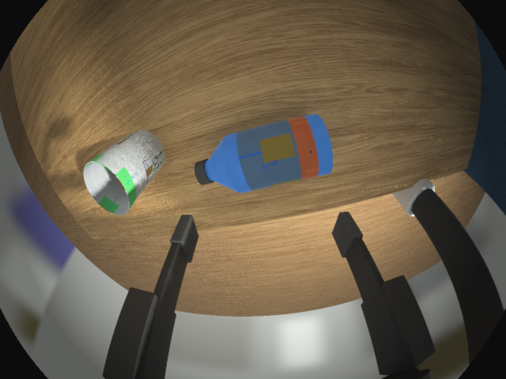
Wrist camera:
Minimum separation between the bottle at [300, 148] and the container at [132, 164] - 61 mm
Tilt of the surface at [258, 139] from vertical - 34°
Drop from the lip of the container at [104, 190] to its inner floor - 90 mm
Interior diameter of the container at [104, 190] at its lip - 73 mm
